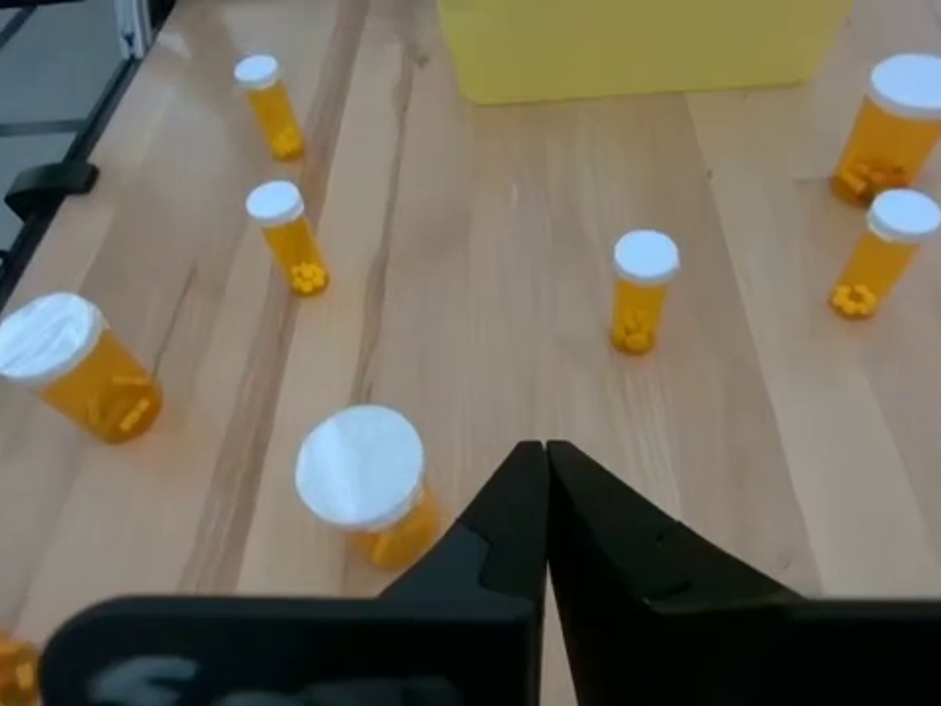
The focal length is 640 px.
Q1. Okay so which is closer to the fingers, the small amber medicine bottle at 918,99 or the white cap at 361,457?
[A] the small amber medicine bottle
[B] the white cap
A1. B

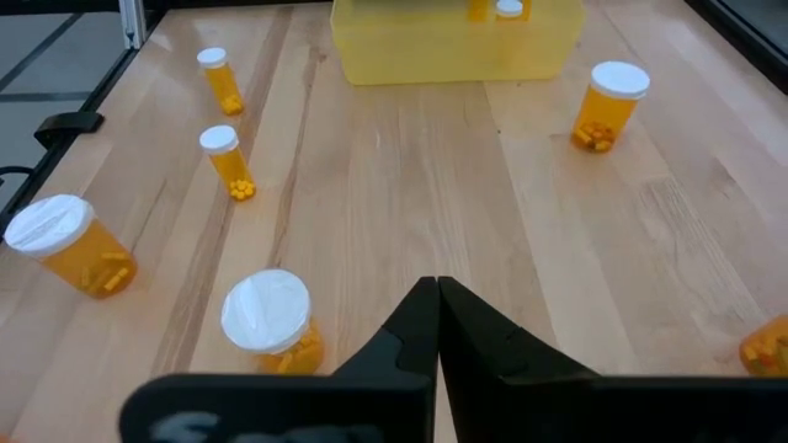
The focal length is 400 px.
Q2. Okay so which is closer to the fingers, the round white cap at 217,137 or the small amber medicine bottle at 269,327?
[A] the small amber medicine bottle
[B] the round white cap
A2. A

